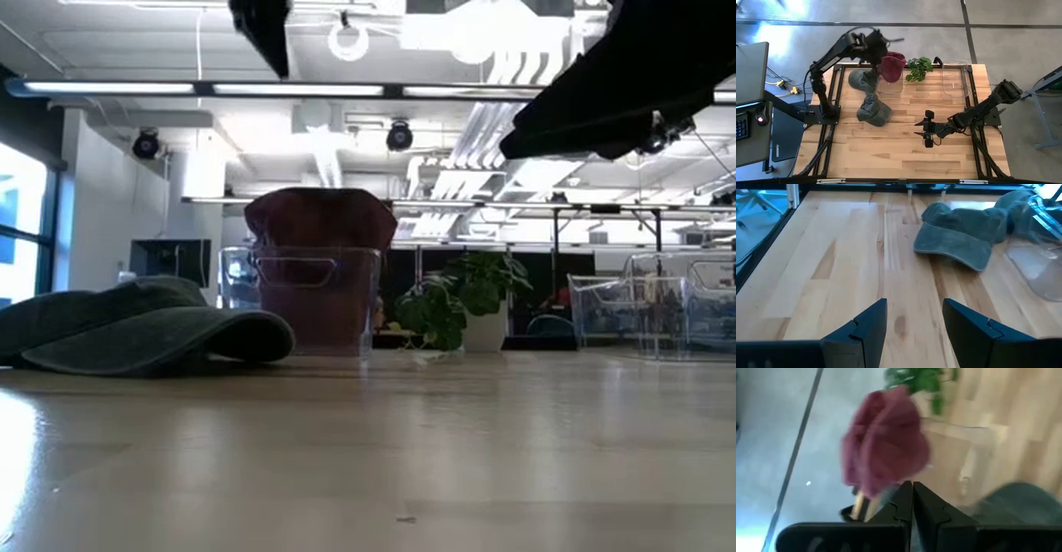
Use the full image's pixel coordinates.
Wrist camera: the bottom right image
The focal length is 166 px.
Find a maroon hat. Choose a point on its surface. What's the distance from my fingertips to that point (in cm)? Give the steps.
Where the fingertips would meet: pixel (915, 490), depth ≈ 11.0 cm
Maroon hat: pixel (886, 444), depth ≈ 27.2 cm
Ahead = object depth − fingertip depth = 27.2 − 11.0 = 16.2 cm
Right of the fingertips ≈ -3.3 cm
Down from the fingertips ≈ -4.6 cm
Distance = √(ahead² + right² + down²) = √(16.2² + (-3.3)² + (-4.6)²) = 17.2 cm
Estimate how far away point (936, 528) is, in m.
0.061
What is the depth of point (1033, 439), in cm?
37.6
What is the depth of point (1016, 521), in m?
0.332
